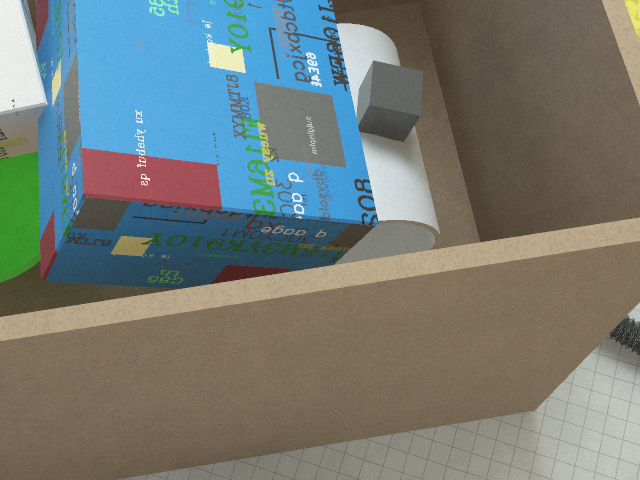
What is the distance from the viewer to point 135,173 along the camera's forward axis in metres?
0.239

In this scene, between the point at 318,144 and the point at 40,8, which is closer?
the point at 318,144

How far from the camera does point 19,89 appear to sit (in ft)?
0.923

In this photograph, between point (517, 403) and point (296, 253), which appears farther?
point (517, 403)

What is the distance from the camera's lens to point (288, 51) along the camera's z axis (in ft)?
0.950

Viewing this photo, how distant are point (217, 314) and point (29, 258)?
201 millimetres

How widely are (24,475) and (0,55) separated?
7.46 inches

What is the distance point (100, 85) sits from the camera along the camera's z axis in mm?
247

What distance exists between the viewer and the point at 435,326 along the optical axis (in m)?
0.268

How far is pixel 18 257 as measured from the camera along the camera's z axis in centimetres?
40.5

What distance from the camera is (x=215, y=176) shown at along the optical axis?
251mm

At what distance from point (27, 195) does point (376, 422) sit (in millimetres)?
200

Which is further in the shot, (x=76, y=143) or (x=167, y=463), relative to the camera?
(x=167, y=463)

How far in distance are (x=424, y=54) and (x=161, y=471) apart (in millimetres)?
278

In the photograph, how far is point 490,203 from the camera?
428 millimetres

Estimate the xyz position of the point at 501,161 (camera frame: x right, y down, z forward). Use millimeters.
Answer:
(83, -36, 396)

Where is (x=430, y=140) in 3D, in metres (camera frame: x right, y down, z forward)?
(0.062, -0.056, 0.488)
